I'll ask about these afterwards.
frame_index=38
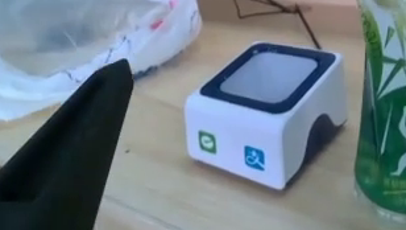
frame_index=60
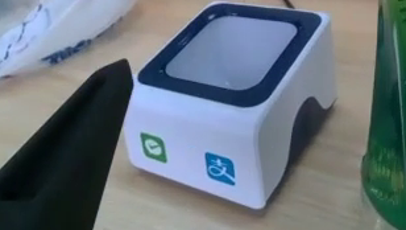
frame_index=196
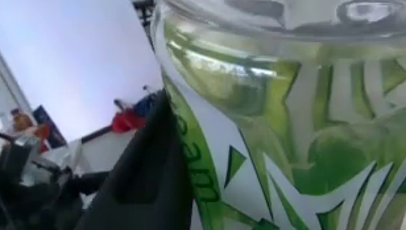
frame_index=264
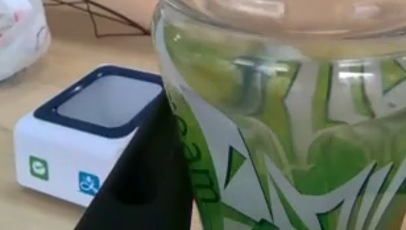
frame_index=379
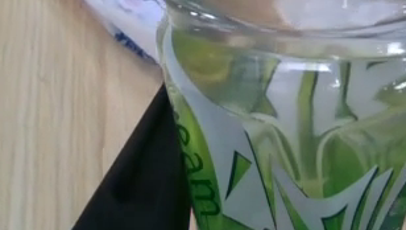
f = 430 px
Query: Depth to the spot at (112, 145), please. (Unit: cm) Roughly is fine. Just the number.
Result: 29
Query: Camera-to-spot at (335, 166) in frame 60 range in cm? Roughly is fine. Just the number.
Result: 25
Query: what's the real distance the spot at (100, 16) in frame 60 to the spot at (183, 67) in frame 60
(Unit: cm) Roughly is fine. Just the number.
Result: 21
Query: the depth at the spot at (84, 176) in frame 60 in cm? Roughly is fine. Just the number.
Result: 10
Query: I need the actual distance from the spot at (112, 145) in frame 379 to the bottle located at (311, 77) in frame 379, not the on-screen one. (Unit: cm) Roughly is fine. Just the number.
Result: 24
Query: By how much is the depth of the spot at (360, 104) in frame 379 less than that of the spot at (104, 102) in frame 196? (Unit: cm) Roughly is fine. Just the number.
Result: 402
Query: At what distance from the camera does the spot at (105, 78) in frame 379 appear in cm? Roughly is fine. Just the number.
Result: 32
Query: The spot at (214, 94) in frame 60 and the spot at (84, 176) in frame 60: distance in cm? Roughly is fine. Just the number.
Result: 14
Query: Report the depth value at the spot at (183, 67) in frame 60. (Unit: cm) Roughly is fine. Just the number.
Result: 26
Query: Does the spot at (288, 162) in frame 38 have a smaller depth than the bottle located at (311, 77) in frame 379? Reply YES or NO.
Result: NO
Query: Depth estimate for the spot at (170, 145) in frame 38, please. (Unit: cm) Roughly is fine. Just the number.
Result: 41
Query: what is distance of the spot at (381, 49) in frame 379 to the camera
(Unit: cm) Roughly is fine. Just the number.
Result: 7
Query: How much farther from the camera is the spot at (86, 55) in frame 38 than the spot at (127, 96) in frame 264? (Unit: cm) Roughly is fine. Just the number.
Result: 29
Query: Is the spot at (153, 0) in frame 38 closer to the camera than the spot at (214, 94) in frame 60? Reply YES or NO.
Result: NO
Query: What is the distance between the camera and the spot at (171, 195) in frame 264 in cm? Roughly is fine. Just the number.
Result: 9
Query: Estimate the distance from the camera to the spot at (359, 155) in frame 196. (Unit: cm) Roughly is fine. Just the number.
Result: 8
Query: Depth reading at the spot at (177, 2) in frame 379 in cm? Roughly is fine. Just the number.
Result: 8
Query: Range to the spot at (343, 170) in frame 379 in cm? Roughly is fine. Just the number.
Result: 8
